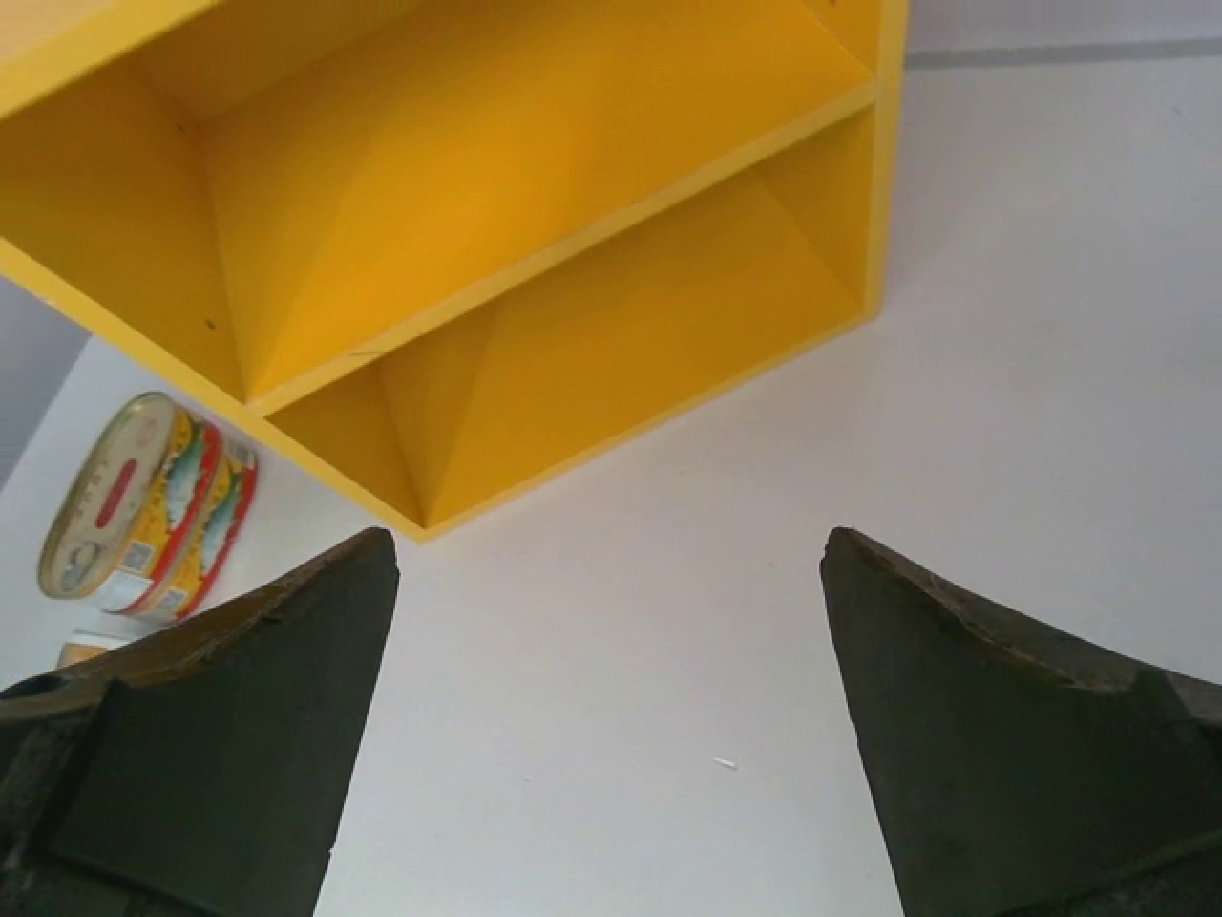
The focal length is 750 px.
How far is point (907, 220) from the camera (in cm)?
52.1
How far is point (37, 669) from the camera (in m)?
0.551
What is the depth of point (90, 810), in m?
0.062
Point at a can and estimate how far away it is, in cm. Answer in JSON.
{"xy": [125, 524], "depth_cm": 47.7}
